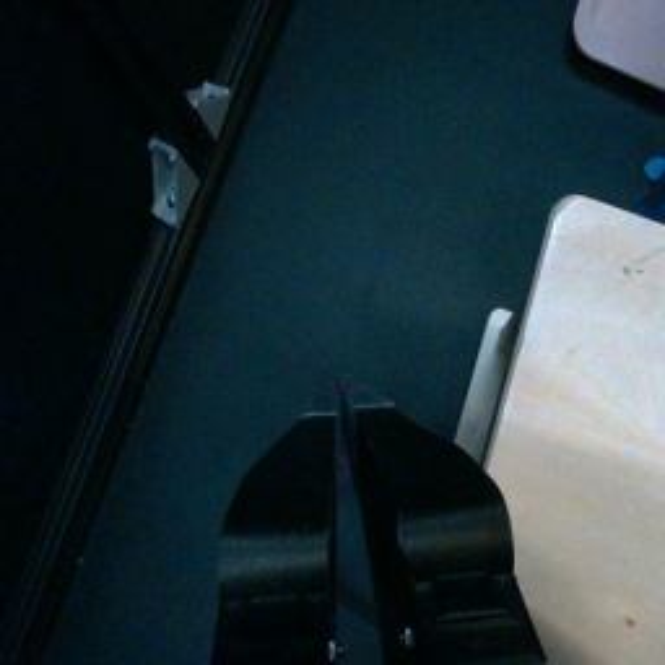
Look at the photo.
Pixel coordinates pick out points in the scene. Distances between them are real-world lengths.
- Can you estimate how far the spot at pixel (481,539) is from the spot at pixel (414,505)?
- 0.5 inches
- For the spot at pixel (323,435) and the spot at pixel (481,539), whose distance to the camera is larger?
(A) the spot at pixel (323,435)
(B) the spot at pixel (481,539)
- A
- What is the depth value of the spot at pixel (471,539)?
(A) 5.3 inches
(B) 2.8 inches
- B
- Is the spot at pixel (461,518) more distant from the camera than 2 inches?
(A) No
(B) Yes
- B
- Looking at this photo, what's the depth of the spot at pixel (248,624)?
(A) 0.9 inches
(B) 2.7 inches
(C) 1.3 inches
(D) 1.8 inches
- B
